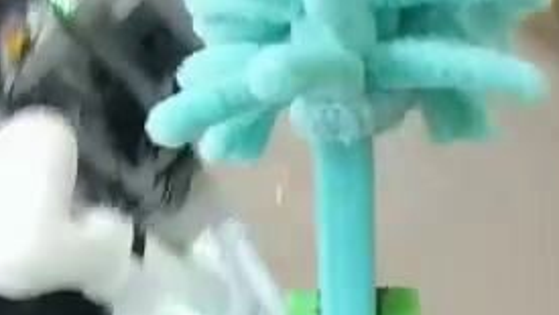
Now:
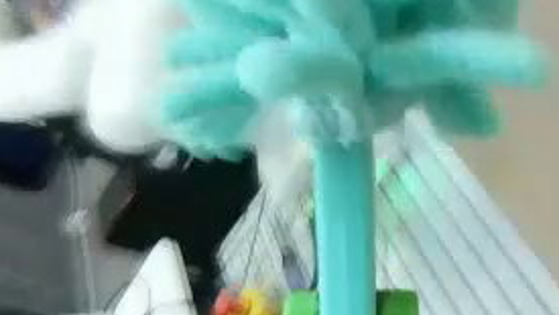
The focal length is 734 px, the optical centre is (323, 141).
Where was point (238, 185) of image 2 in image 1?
[62, 307]
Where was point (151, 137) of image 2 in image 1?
[24, 288]
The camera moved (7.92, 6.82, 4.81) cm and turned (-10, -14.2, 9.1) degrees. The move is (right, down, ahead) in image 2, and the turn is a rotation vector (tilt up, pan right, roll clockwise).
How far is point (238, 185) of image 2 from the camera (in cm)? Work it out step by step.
In image 1: (62, 307)
Lens distortion: too large to triangulate
Depth by eye ≈ 251.8 cm
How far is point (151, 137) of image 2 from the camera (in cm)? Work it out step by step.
In image 1: (24, 288)
Lens distortion: too large to triangulate
Depth by eye ≈ 85.4 cm
